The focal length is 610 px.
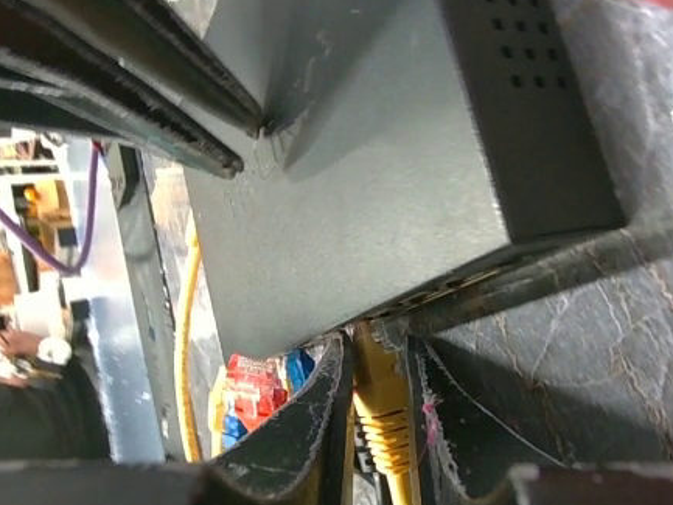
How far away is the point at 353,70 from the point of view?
115 mm

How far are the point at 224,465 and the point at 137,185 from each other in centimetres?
40.9

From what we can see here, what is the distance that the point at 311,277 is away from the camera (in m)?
0.14

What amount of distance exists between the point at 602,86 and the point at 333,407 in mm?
68

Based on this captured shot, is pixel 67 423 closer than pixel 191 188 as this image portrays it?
No

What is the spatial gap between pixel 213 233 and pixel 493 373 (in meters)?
0.12

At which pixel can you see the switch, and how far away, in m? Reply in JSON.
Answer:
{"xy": [367, 128], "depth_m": 0.113}

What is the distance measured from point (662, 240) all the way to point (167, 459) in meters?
0.45

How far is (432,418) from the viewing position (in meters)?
0.09

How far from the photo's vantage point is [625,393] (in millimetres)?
97

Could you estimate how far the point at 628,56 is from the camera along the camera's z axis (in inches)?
3.52

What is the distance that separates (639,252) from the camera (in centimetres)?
9.2

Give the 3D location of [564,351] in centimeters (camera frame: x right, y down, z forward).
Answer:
(4.2, 1.8, 10.8)

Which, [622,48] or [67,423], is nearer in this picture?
[622,48]

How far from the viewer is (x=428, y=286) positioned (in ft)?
0.34

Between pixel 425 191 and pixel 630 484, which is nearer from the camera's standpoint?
pixel 630 484

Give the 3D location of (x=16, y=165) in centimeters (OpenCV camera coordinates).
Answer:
(-165.6, -45.0, 332.0)

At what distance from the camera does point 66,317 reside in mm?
972

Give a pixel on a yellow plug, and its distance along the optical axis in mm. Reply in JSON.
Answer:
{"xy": [384, 415], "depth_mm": 140}
